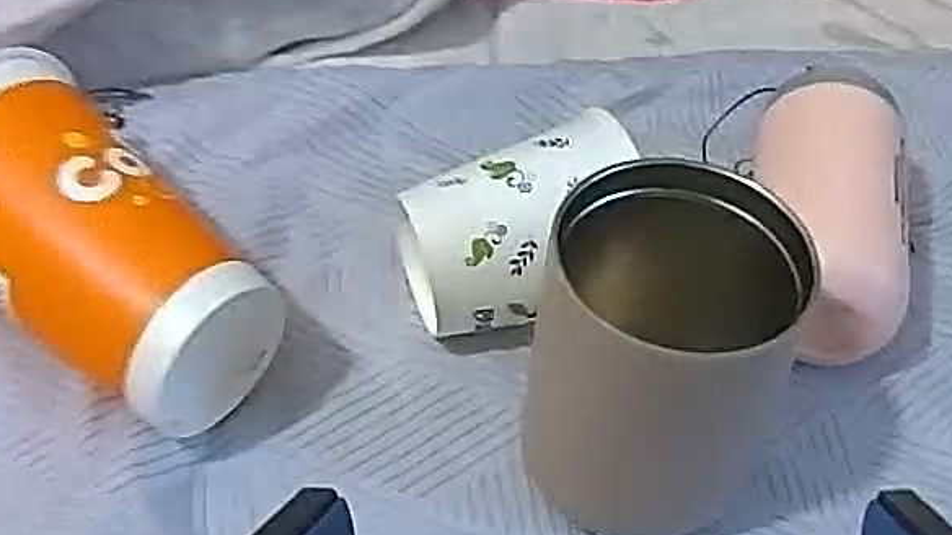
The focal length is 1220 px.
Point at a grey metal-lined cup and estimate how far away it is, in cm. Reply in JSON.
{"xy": [675, 300], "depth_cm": 35.6}
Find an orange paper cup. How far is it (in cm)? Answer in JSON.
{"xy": [23, 183], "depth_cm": 36.1}
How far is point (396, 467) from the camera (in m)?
0.391
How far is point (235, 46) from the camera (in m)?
0.528
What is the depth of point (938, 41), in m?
0.652
